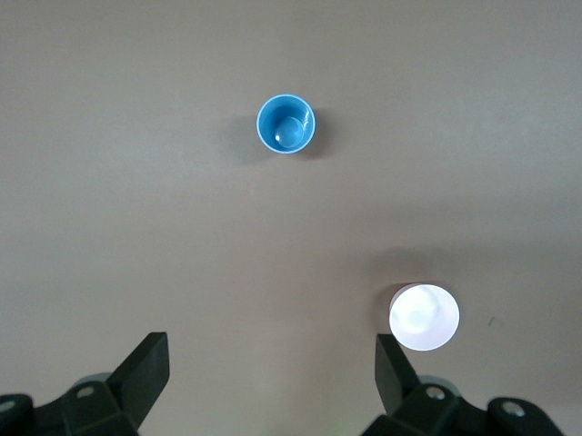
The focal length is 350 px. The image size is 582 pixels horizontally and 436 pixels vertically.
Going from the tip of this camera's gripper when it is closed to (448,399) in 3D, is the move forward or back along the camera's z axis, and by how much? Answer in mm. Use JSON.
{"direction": "back", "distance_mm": 63}

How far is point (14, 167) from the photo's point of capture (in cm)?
62.0

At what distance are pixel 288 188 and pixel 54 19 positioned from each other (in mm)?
482

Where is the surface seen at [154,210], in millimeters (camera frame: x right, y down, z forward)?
(-248, -21, 625)

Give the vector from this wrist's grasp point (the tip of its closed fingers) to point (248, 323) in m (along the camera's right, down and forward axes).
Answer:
(-0.073, 0.126, 0.487)

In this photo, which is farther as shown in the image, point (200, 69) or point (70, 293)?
point (70, 293)

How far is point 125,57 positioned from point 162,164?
0.617 ft

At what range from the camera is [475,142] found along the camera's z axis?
59.8cm

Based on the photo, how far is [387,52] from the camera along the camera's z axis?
0.581 meters

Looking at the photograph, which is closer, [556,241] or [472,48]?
[472,48]

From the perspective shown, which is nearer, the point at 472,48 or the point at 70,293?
the point at 472,48

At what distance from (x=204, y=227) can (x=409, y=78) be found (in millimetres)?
435

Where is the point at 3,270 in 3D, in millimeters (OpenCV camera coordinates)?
(-538, 90, 647)

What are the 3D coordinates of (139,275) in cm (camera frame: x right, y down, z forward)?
(-28.2, 9.9, 64.3)

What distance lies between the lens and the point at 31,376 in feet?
2.215

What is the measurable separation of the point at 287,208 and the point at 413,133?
25.0cm

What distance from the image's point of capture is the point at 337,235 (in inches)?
24.64

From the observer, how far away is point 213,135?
0.606 meters

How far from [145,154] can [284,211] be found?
0.859 ft

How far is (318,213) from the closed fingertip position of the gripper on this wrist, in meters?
0.466

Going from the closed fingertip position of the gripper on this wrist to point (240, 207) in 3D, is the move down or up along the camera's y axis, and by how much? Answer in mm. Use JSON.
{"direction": "up", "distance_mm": 88}

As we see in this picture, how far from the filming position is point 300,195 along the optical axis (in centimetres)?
61.7

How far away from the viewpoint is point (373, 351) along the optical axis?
2.146ft

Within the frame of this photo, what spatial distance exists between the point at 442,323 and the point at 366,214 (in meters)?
0.241

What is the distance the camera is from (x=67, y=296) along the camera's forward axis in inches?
25.65
